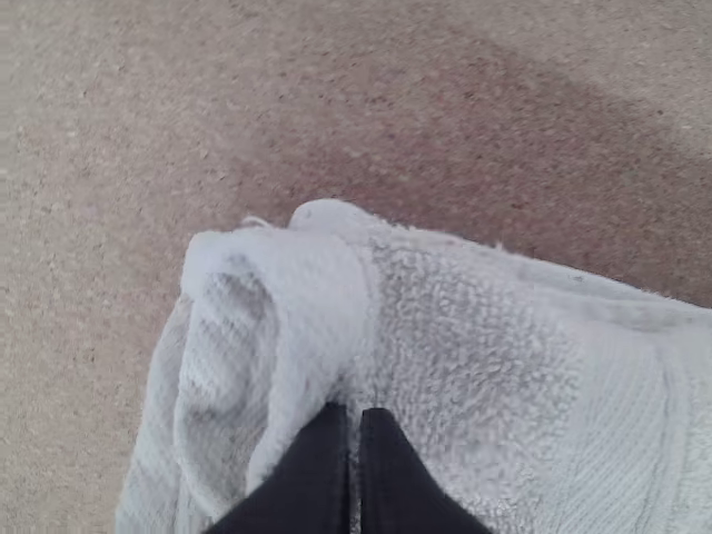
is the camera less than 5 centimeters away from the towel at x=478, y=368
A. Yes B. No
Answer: B
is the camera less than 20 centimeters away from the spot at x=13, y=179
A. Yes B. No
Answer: A
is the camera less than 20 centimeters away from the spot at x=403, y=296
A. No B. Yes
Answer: B
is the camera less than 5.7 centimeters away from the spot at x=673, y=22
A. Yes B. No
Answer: B
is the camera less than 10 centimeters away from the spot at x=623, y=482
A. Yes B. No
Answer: B
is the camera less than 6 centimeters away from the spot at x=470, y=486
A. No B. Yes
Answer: A
